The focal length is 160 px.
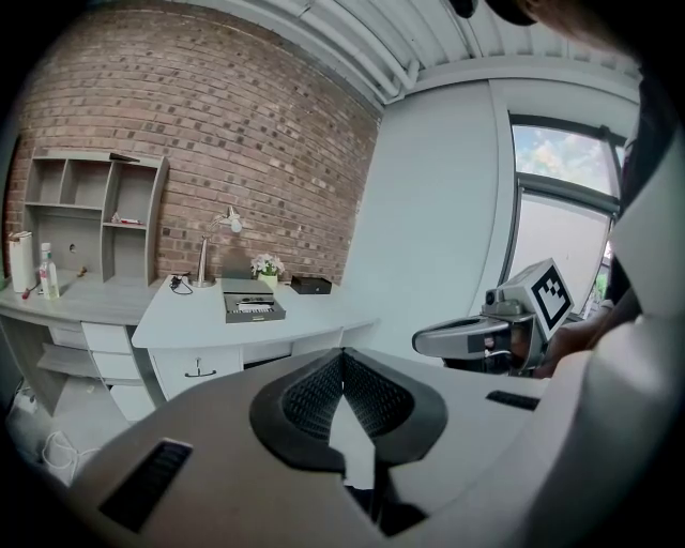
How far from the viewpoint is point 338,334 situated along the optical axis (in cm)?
85.7

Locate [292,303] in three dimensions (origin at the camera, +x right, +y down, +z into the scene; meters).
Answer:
(-0.251, 0.171, 0.830)

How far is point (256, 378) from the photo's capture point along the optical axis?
0.06m

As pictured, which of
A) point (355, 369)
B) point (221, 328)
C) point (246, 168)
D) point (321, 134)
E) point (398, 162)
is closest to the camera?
point (355, 369)

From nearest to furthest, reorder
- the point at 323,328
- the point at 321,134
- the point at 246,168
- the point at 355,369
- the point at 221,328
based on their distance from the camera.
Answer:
the point at 355,369
the point at 221,328
the point at 323,328
the point at 246,168
the point at 321,134

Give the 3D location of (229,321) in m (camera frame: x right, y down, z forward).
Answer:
(-0.390, 0.179, 0.494)

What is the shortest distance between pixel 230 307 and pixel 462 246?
1249 millimetres

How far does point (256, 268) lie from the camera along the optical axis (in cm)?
88.5

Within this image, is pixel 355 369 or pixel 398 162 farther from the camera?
pixel 398 162

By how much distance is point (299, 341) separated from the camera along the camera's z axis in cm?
117.0

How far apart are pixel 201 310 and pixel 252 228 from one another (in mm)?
578

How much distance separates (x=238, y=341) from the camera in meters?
0.43

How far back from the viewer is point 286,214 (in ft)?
3.35

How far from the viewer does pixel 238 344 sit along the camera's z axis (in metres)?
0.43

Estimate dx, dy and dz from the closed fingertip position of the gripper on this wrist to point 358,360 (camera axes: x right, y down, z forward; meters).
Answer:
(0.002, -0.002, -0.023)

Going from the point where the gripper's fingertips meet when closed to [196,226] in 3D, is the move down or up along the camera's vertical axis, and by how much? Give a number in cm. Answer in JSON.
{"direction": "up", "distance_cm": 29.7}

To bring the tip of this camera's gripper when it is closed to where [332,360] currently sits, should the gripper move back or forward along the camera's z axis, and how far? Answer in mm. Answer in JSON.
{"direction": "back", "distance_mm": 21}

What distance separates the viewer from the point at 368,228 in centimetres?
135.3

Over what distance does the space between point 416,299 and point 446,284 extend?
0.719 feet

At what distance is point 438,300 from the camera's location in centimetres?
91.8

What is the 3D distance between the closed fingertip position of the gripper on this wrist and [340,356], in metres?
0.01

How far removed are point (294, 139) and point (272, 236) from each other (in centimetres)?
67.4

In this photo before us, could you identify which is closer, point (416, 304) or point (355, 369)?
point (355, 369)

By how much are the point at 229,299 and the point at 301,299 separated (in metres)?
0.39

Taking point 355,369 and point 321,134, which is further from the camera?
point 321,134

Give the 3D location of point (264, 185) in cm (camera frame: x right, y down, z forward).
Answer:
(-46.0, -52.5, 87.3)

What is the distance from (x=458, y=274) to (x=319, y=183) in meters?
1.12
